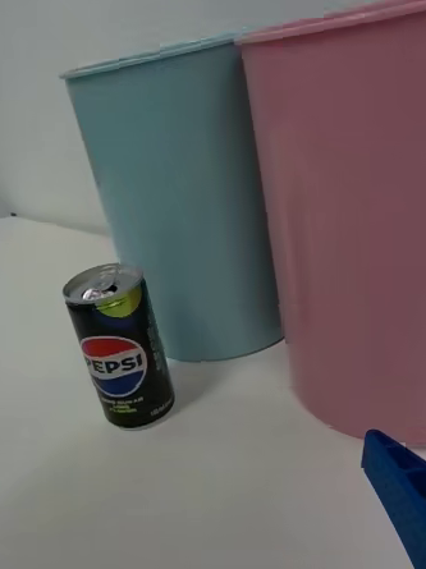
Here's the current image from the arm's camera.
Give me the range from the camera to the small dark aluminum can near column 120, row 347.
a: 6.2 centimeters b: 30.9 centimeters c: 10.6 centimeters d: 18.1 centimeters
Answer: b
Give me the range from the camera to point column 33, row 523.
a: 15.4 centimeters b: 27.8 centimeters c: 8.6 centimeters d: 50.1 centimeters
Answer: b
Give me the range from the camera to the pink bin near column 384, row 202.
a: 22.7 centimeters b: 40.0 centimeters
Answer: a
